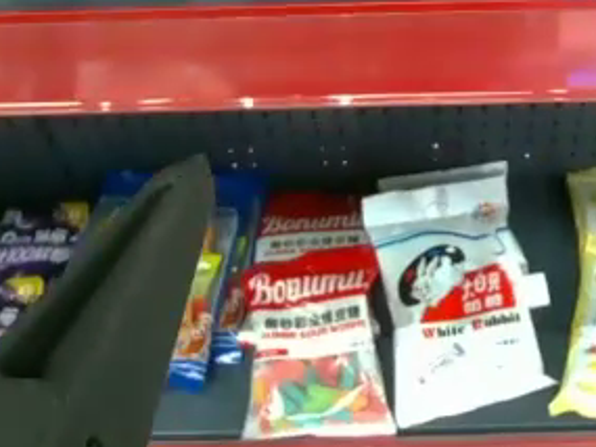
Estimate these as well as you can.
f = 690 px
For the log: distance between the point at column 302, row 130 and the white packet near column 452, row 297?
In the real scene, the point at column 302, row 130 and the white packet near column 452, row 297 are separated by 0.24 metres, point to point.
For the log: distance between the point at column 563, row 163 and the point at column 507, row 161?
In the real scene, the point at column 563, row 163 and the point at column 507, row 161 are separated by 0.06 metres, point to point.
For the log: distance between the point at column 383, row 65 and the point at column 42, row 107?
In the real scene, the point at column 383, row 65 and the point at column 42, row 107 are separated by 0.13 metres, point to point.
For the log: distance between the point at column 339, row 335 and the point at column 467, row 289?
In the real scene, the point at column 339, row 335 and the point at column 467, row 289 are separated by 0.12 metres, point to point.
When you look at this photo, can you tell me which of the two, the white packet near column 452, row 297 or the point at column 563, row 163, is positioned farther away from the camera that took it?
As for the white packet near column 452, row 297 and the point at column 563, row 163, the farther away is the point at column 563, row 163.
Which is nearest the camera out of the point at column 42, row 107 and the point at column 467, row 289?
Checking the point at column 42, row 107 against the point at column 467, row 289, the one with less depth is the point at column 42, row 107.
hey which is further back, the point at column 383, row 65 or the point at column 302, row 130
From the camera's viewpoint, the farther of the point at column 383, row 65 and the point at column 302, row 130 is the point at column 302, row 130.
